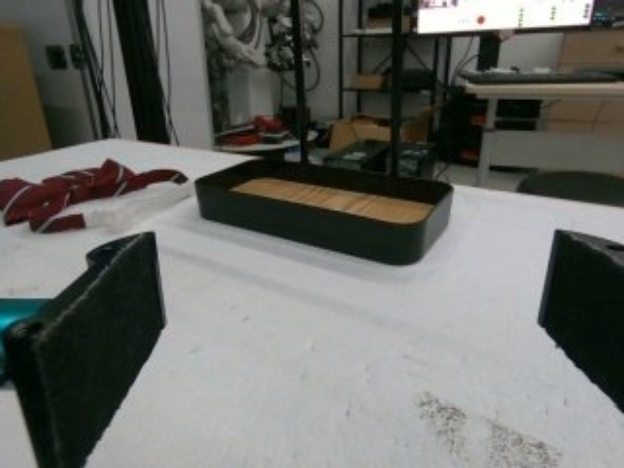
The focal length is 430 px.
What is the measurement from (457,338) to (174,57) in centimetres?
251.2

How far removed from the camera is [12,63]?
171.1cm

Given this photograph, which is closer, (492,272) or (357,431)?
(357,431)

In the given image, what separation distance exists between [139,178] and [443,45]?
286.5 centimetres

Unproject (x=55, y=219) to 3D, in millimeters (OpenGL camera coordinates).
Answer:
(-211, 12, -344)

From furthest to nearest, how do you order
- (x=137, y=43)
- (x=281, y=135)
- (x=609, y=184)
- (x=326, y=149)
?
(x=326, y=149) → (x=281, y=135) → (x=137, y=43) → (x=609, y=184)

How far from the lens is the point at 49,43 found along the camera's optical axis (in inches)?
81.23

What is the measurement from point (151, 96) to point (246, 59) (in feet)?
5.099

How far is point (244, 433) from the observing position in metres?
0.161

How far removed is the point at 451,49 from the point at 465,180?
0.942m

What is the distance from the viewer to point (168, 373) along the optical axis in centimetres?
19.1

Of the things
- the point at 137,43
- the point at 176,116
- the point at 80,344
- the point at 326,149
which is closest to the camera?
the point at 80,344

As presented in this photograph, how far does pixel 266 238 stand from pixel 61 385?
26.4 cm

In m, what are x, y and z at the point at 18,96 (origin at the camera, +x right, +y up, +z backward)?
(-1.234, 0.578, -1.748)

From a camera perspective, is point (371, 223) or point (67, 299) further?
point (371, 223)

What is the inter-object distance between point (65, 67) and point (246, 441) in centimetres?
244.0

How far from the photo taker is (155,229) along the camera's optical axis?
0.341 m

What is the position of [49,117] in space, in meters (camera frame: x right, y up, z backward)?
(-1.417, 0.627, -2.252)

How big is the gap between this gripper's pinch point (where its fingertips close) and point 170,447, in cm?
10.3

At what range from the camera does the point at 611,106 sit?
1.958 metres

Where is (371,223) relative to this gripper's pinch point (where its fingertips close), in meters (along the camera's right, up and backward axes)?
(0.031, 0.013, -0.160)

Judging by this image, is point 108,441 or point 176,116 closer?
point 108,441

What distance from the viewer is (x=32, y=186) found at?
1.288 ft

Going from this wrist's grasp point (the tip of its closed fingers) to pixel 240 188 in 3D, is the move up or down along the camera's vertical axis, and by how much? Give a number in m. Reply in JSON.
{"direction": "up", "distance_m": 0.050}

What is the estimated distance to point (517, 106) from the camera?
2226 mm

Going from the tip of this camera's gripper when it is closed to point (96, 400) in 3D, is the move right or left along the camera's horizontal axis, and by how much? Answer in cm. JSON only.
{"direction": "left", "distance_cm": 4.1}

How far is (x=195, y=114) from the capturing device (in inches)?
100.50
